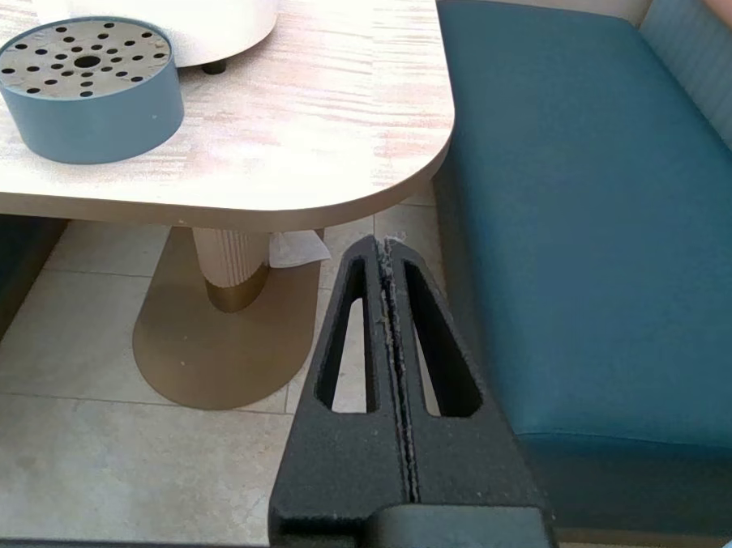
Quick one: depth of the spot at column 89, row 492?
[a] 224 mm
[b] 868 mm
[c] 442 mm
b
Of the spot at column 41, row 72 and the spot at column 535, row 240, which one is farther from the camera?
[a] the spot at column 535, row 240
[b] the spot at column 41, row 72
a
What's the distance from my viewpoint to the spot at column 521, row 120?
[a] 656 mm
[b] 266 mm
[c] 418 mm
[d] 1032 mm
d
